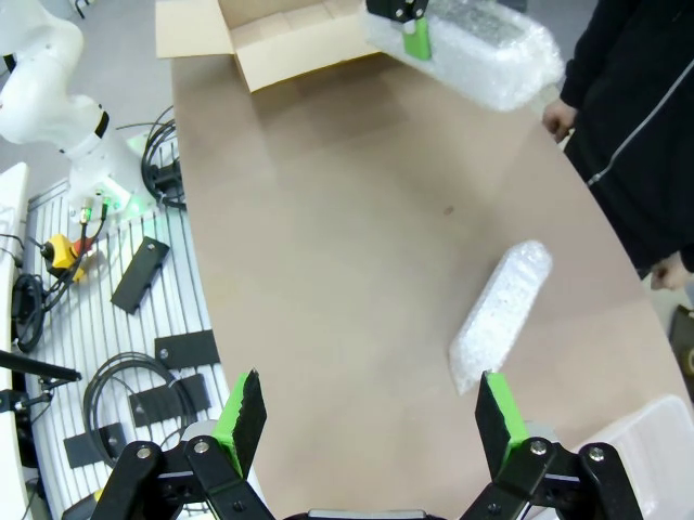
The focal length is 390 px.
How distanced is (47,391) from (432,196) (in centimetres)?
75.2

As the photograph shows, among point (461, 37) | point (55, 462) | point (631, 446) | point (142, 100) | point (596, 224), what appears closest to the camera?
point (461, 37)

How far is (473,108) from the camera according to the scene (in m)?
0.60

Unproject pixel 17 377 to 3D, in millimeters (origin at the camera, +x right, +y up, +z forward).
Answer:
(-707, -233, 610)

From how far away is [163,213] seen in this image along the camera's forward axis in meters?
0.74

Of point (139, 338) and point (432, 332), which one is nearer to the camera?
point (432, 332)

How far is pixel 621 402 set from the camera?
1.361 ft

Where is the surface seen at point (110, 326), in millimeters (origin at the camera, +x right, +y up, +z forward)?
(-451, -110, 654)

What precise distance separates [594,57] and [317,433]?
75.5 centimetres

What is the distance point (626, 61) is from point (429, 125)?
34.9 cm

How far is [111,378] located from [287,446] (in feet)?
1.31

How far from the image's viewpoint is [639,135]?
18.16 inches

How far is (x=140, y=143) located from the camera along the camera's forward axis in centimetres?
79.6

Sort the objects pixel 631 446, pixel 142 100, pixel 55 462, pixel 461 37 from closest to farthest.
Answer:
pixel 461 37
pixel 631 446
pixel 55 462
pixel 142 100

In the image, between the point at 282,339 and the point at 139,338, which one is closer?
the point at 282,339

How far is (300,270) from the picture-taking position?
20.32 inches

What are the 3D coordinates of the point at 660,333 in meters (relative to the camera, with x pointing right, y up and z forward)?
(0.462, -0.094, 0.442)

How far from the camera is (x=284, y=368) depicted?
469 millimetres

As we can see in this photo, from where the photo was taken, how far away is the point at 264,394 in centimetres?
45.8

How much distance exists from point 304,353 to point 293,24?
67.6cm

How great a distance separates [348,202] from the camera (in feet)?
1.80

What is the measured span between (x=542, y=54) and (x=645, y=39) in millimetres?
370

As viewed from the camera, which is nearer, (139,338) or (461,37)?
(461,37)
